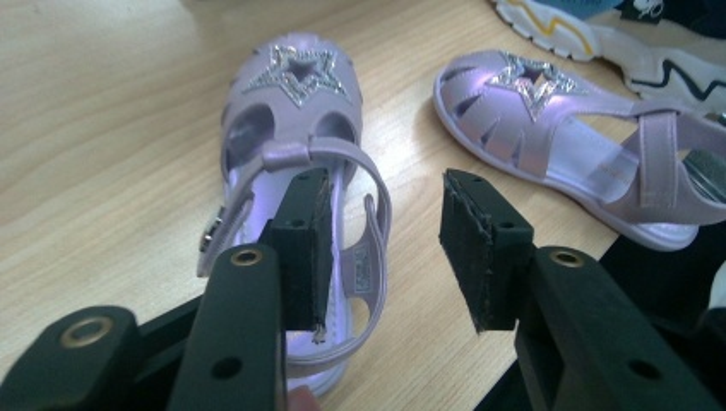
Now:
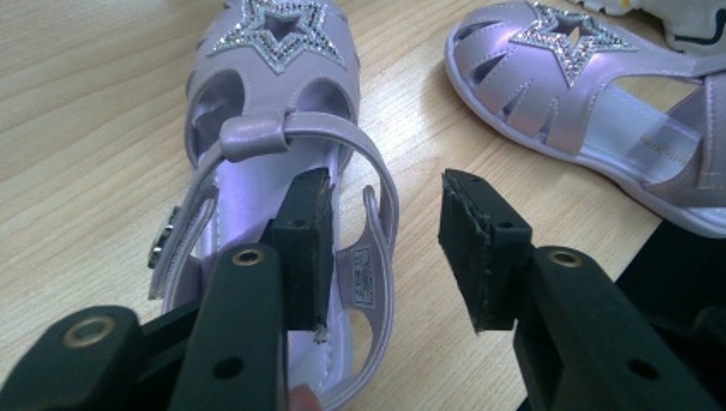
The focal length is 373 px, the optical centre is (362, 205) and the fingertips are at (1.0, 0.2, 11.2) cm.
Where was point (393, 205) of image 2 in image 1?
[388, 210]
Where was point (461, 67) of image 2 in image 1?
[446, 103]
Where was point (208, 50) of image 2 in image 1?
[242, 87]
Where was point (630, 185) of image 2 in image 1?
[590, 204]
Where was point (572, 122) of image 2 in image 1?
[537, 150]
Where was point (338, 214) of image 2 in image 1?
[340, 221]
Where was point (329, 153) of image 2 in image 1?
[336, 171]
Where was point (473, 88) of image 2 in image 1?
[456, 120]
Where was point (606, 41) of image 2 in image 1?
[562, 86]
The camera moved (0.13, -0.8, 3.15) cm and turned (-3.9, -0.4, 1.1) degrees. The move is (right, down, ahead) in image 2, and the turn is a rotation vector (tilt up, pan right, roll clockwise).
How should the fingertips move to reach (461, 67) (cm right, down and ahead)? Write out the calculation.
Match in image 1: (446, 103)
Lens distortion: small
Without the rotation = (446, 103) rotated by (3.9, 0.4, -1.1) degrees = (448, 73)
Shift in x = 448 - 461 = -13 px
Pixels from centre = 448 - 362 = 86 px
Depth = (focal length * move right - pixels from centre * move ahead) / shift = (373 * 0.13 - 86 * 3.15) / (-13) = (48.49 - 270.9) / (-13) = -222.41 / (-13) = 17.1 cm
Right of the camera = (x - centre x) * depth / focal length = (461 - 362) * 17.1 / 373 = 4.5 cm
Down from the camera = (y - centre y) * depth / focal length = (67 - 205) * 17.1 / 373 = -6.3 cm
Offset = (right, down, depth) - fingertips = (4.5, -6.3, 17.1) - (1.0, 0.2, 11.2) = (3.5, -6.5, 5.9) cm
Between the fingers? no
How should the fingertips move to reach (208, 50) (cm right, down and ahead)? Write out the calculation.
Match in image 1: (242, 87)
Lens distortion: small
Without the rotation = (242, 87) rotated by (3.9, 0.4, -1.1) degrees = (239, 61)
Shift in x = 239 - 208 = 31 px
Pixels from centre = 239 - 362 = -123 px
Depth = (focal length * move right - pixels from centre * move ahead) / shift = (373 * 0.13 - (-123) * 3.15) / 31 = (48.49 - (-387.45)) / 31 = 435.94 / 31 = 14.1 cm
Right of the camera = (x - centre x) * depth / focal length = (208 - 362) * 14.1 / 373 = -5.8 cm
Down from the camera = (y - centre y) * depth / focal length = (50 - 205) * 14.1 / 373 = -5.9 cm
Offset = (right, down, depth) - fingertips = (-5.8, -5.9, 14.1) - (1.0, 0.2, 11.2) = (-6.8, -6.1, 2.9) cm
Between the fingers? no
